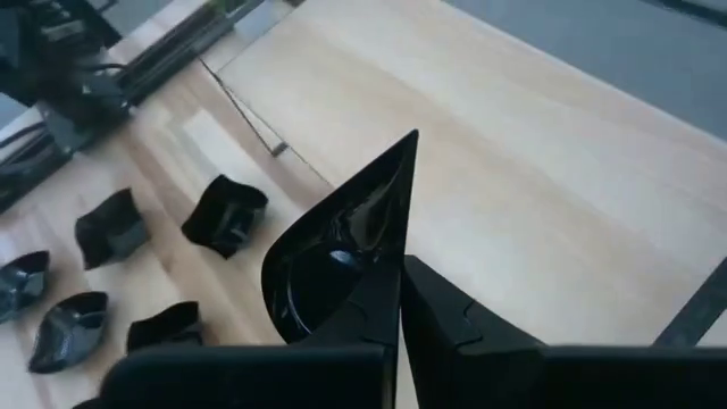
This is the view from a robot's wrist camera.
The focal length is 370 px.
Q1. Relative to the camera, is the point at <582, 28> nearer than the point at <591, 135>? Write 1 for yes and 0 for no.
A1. 0

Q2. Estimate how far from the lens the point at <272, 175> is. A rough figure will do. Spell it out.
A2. twenty inches

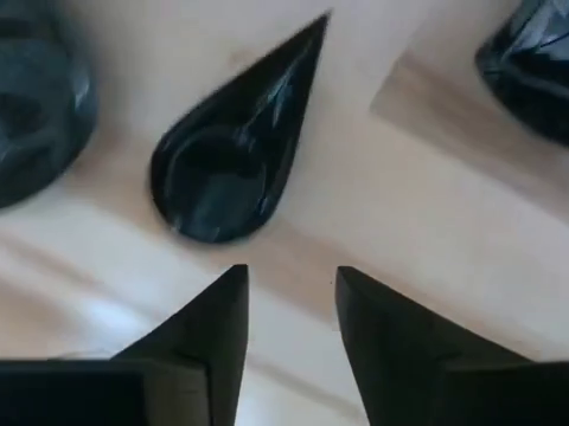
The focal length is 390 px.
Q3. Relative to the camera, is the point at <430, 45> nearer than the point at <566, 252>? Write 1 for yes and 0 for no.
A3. 1

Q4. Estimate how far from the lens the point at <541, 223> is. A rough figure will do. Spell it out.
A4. six inches

